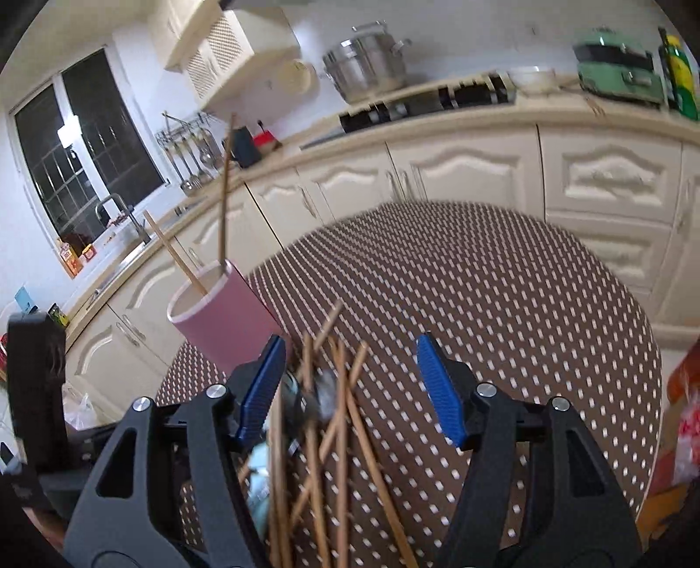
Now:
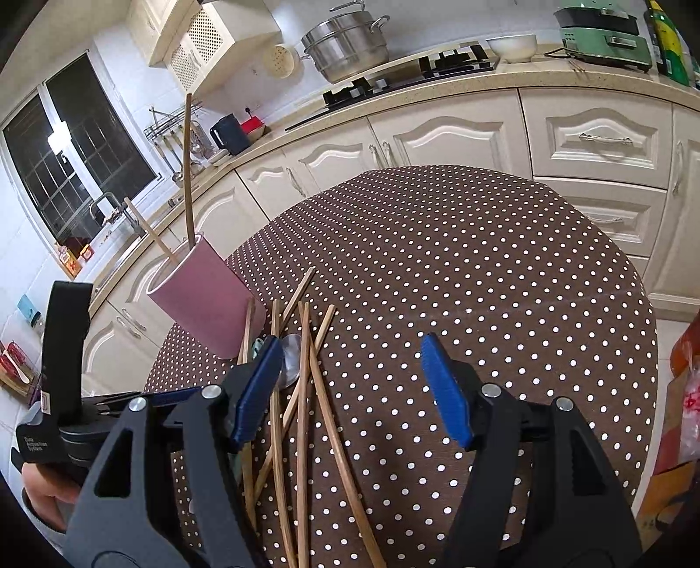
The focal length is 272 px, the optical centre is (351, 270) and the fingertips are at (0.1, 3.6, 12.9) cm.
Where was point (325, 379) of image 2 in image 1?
[364, 419]
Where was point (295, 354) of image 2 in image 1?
[330, 392]
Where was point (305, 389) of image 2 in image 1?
[343, 425]
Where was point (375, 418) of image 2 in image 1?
[415, 456]
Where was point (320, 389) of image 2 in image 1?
[360, 428]
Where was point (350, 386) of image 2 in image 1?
[389, 426]
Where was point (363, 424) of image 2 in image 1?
[404, 463]
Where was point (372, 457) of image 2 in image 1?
[412, 490]
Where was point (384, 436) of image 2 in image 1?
[423, 471]
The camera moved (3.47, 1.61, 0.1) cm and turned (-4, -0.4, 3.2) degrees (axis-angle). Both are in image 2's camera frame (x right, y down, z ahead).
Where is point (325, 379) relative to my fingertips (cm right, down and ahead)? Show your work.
In image 1: (364, 419)
Lens distortion: too large to triangulate
Depth ≈ 18.8 cm
Right of the camera ≈ -1.9 cm
Down from the camera ≈ 8.0 cm
Offset = (right, down, depth) - fingertips = (-1.9, 8.0, 18.8) - (0.1, 3.6, 12.9) = (-2.0, 4.4, 5.9) cm
Between the fingers? no
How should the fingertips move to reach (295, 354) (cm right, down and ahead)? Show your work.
In image 1: (330, 392)
Lens distortion: small
Corrected for the turn = (330, 392) rotated by (4, 0.4, -3.2) degrees = (339, 371)
Disparity in x = 339 - 295 = 44 px
Pixels from centre = 339 - 351 = -12 px
Depth = (focal length * move right - pixels from centre * move ahead) / disparity = (272 * 3.47 - (-12) * 0.1) / 44 = (943.84 - (-1.2)) / 44 = 945.04 / 44 = 21.5 cm
Right of the camera ≈ -4.7 cm
Down from the camera ≈ 6.9 cm
Offset = (right, down, depth) - fingertips = (-4.7, 6.9, 21.5) - (0.1, 3.6, 12.9) = (-4.8, 3.3, 8.6) cm
Between the fingers? no
